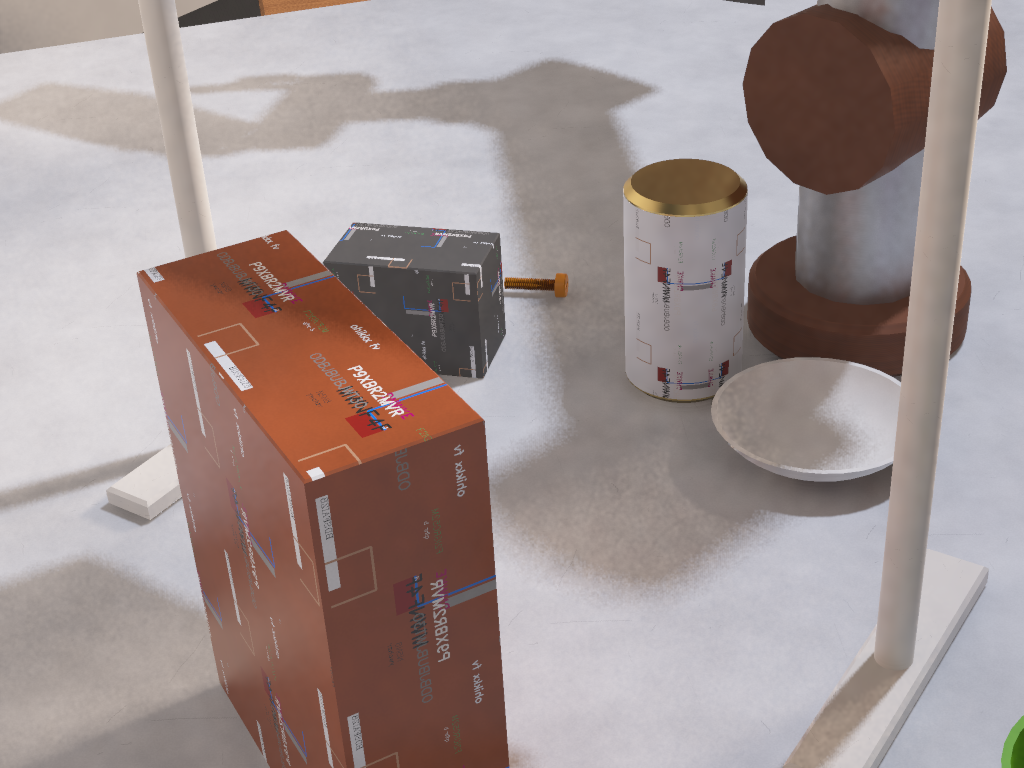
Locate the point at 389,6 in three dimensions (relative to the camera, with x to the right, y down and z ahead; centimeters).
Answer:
(-11.7, -35.9, 146.6)

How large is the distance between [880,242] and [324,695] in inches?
18.37

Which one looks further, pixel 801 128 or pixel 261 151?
pixel 261 151

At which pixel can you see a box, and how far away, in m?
[329,515], 0.466 m

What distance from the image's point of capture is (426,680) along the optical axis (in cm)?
51.9

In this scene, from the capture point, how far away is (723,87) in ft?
4.107

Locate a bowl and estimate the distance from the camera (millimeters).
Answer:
[810, 417], 835 millimeters

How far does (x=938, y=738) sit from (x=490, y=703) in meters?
0.211

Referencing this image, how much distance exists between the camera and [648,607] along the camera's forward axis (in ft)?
2.349

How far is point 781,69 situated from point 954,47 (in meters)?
0.312

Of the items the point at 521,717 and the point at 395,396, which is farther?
the point at 521,717

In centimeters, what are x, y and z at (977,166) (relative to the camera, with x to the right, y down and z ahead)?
(33.3, -15.5, 110.1)

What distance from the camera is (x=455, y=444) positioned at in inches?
18.83

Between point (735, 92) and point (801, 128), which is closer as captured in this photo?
point (801, 128)

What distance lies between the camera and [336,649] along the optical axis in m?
0.492

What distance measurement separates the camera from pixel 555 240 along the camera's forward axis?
3.401ft

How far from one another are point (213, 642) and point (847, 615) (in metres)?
0.285

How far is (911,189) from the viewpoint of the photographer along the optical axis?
0.840 metres

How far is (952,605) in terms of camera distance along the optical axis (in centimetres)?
68.9
